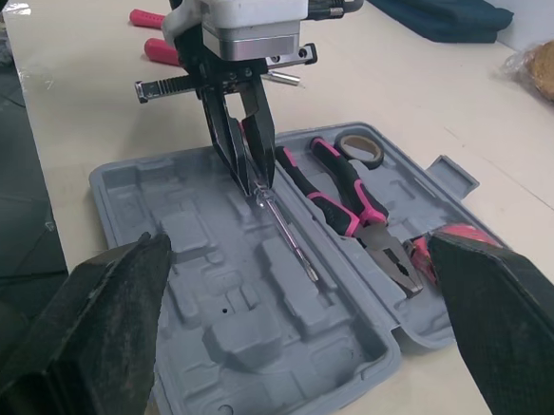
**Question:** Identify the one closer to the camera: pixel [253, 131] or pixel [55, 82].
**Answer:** Pixel [253, 131]

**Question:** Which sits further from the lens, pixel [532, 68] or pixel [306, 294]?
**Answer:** Pixel [532, 68]

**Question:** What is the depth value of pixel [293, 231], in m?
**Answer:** 0.253 meters

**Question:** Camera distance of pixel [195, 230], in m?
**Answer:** 0.234 meters

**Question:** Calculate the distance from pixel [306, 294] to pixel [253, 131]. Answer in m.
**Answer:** 0.113 meters

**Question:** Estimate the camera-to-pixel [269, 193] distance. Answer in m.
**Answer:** 0.269 meters

